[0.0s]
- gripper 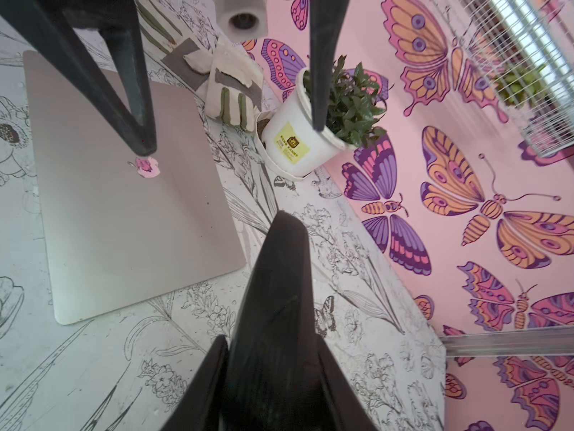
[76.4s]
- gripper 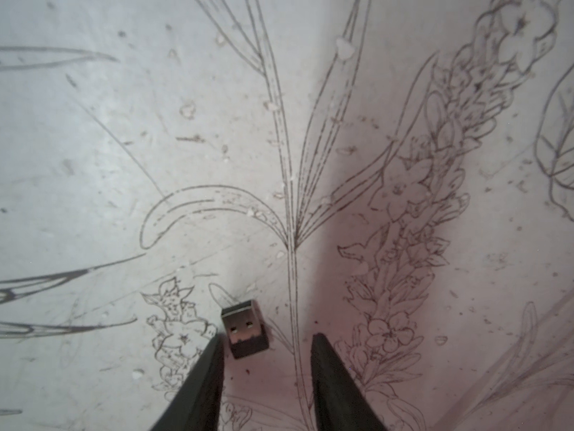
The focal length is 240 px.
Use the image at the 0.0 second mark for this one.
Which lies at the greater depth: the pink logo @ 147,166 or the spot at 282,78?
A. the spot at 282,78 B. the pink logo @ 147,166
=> A. the spot at 282,78
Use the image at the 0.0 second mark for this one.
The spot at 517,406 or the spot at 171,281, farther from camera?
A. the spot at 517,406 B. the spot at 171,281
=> A. the spot at 517,406
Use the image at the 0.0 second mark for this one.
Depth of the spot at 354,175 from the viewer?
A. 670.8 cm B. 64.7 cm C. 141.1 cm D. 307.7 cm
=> B. 64.7 cm
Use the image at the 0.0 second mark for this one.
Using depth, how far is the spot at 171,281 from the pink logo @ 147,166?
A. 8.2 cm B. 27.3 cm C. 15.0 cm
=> C. 15.0 cm
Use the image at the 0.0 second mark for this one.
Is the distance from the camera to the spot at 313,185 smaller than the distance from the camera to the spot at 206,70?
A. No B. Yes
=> A. No
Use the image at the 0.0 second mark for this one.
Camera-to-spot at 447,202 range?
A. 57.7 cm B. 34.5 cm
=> A. 57.7 cm
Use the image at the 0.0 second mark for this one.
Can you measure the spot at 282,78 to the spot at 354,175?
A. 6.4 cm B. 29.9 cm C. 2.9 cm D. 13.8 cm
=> B. 29.9 cm
